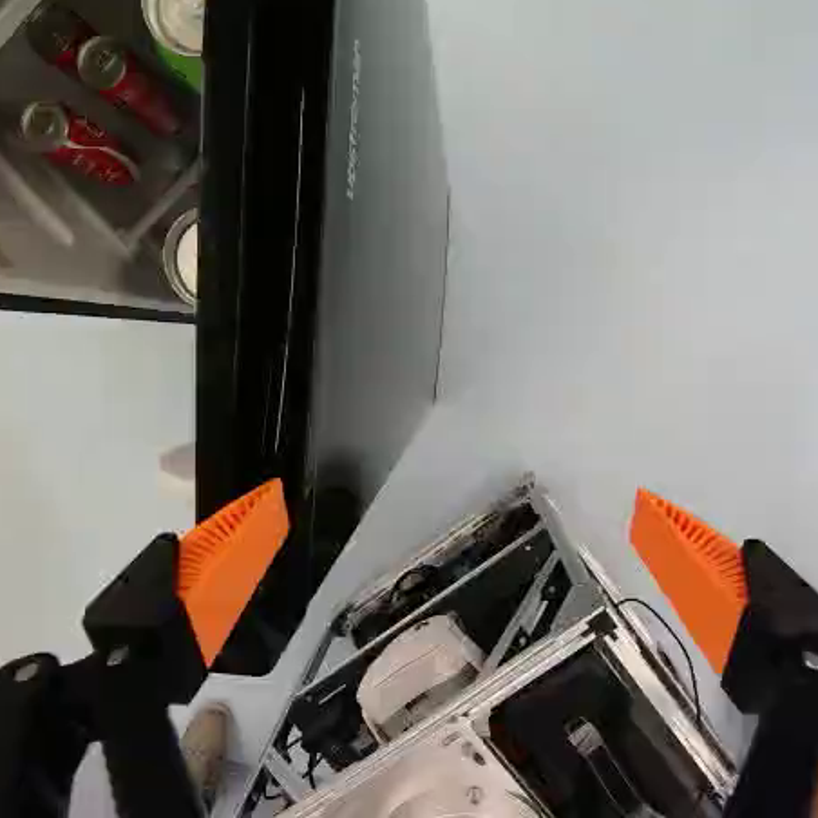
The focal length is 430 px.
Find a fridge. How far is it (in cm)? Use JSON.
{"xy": [299, 152], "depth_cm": 16.7}
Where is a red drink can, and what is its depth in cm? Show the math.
Position in the image: (55, 29)
Edges: (45, 61), (70, 10)
Apparent size = sqrt((70 - 45)^2 + (61 - 10)^2) = 57 px
Real size: about 5.5 cm
Distance = focal length * real size / apparent size = 430 * 5.5 / 57 = 41.5 cm
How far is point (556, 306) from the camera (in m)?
0.925
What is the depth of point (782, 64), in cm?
87.7
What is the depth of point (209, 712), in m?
1.022
